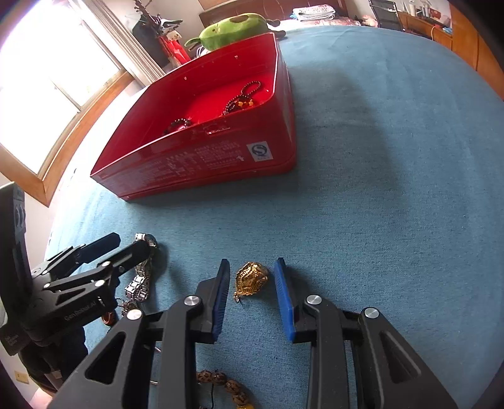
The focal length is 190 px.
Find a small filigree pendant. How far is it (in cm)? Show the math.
Pixel: (251, 278)
Edges: (237, 272), (259, 291)
Apparent span = sqrt((259 - 237)^2 + (291 - 272)^2) = 29 px
Actual span: about 1.9 cm
Depth = focal length * actual span / apparent span = 190 * 1.9 / 29 = 12.4 cm
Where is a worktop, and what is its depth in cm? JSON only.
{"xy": [394, 204], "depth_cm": 11.3}
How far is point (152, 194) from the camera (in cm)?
20.8
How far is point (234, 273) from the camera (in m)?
0.137
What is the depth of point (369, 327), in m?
0.056
